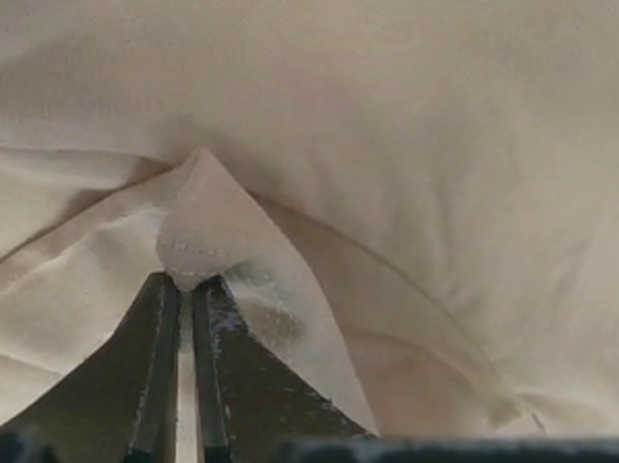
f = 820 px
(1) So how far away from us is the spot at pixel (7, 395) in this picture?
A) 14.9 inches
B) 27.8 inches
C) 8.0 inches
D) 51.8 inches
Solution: C
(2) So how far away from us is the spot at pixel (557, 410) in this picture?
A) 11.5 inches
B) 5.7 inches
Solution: A
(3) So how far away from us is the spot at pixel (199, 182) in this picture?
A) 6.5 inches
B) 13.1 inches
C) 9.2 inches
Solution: A
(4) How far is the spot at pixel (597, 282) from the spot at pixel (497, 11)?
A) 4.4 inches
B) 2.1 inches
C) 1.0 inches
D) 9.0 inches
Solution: A
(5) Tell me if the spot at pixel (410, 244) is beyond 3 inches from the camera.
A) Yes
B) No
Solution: A
